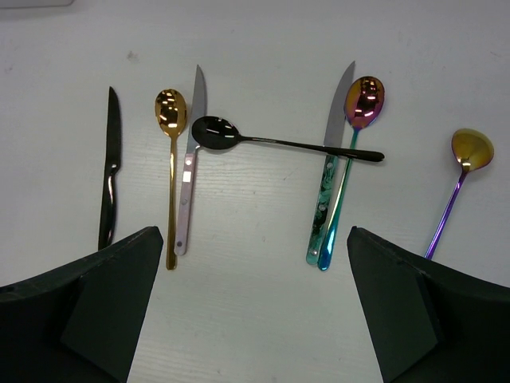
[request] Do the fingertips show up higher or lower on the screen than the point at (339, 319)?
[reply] higher
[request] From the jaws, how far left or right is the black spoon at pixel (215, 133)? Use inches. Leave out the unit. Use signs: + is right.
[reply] -1.7
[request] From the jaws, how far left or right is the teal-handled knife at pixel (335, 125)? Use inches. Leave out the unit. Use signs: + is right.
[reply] 3.5
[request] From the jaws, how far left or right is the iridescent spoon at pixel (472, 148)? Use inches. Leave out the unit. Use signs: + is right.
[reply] 8.3
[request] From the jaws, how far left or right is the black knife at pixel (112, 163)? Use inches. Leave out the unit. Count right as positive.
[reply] -6.7
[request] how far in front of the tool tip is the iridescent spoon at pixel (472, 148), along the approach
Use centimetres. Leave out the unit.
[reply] 14.5
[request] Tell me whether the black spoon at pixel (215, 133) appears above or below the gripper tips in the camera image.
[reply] above
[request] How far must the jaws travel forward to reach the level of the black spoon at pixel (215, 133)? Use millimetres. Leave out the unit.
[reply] 194
